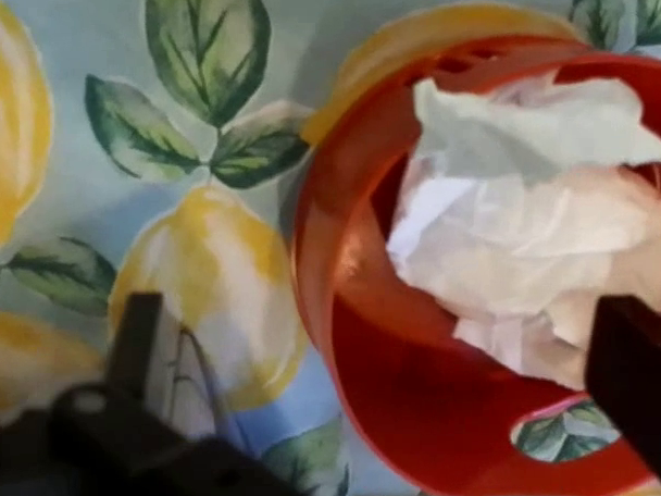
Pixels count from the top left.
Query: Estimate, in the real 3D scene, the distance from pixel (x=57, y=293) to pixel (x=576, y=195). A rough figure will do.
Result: 0.16 m
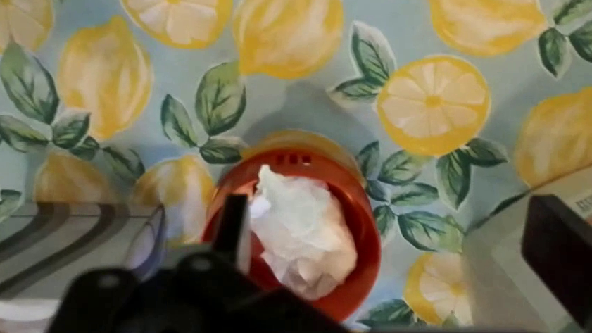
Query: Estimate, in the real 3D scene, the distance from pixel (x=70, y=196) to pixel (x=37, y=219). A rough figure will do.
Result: 0.04 m
